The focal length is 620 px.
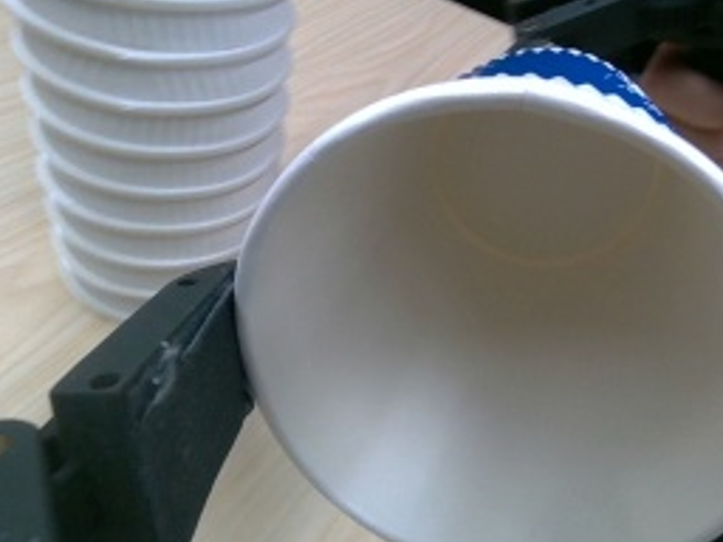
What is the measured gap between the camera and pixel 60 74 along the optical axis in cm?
17.2

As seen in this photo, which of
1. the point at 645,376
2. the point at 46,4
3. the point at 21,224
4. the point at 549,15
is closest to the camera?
the point at 645,376

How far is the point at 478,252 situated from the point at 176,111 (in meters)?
0.100

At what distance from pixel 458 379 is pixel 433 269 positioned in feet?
0.071

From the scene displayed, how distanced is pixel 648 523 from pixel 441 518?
0.030 meters

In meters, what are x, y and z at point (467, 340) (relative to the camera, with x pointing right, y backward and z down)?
(0.019, -0.109, 0.012)

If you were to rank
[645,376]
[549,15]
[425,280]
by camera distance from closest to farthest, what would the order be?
[645,376]
[425,280]
[549,15]

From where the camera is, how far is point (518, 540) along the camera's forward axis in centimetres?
8.9

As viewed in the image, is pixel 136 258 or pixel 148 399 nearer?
pixel 148 399

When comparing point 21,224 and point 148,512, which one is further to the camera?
point 21,224

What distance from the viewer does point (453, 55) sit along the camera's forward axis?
467 millimetres

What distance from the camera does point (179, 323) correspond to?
7.8 cm

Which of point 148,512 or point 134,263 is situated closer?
point 148,512

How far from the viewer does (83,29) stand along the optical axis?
0.528 ft

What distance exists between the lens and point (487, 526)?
9.2cm

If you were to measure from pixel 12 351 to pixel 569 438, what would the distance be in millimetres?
194

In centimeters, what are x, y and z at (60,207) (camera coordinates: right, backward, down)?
(-9.6, -20.9, -2.1)

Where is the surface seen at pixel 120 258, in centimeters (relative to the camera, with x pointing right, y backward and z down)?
(-7.9, -21.3, -0.4)

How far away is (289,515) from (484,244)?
0.117 meters

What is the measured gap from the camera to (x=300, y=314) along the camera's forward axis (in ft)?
0.303

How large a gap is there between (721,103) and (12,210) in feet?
0.928

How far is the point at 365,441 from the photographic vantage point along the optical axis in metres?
0.096

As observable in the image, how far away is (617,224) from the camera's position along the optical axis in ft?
0.363
